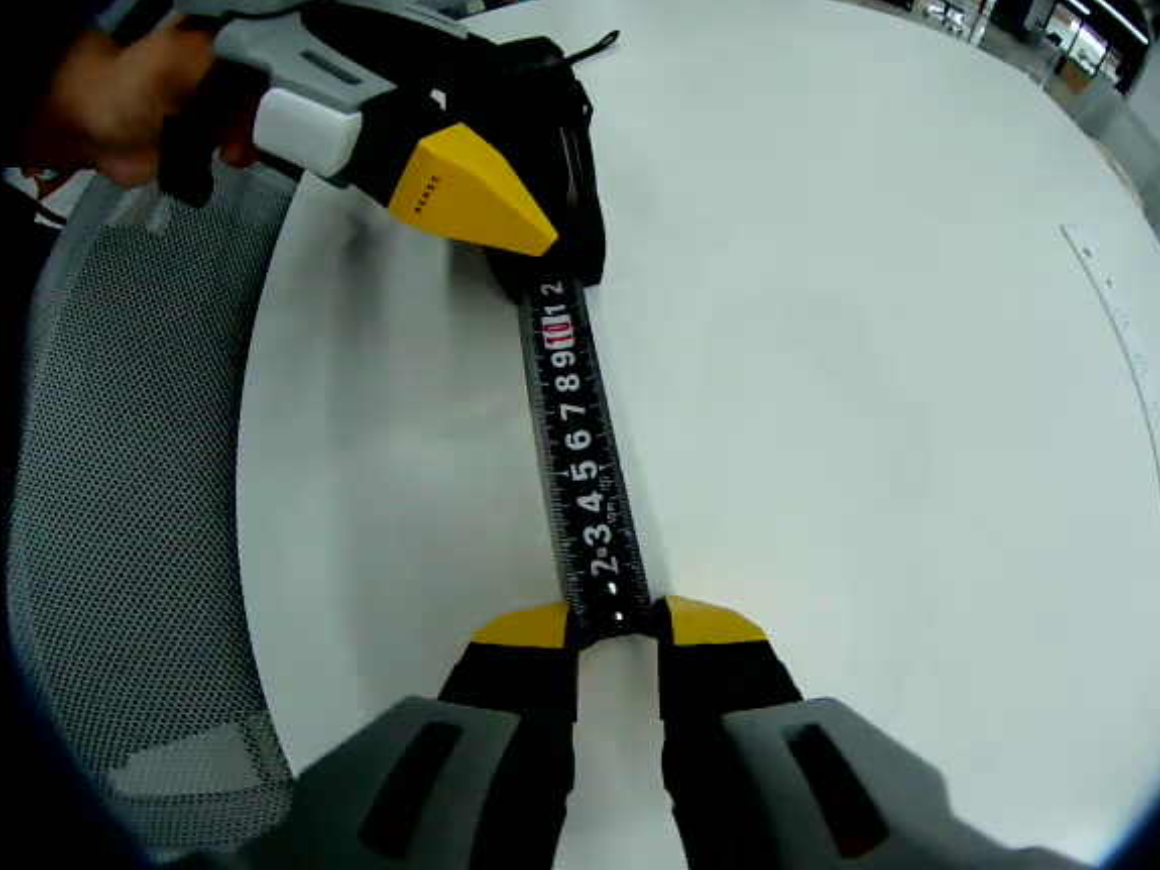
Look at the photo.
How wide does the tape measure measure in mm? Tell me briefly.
My estimate is 23 mm.

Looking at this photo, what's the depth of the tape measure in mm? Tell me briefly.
It's roughly 119 mm from the lens.

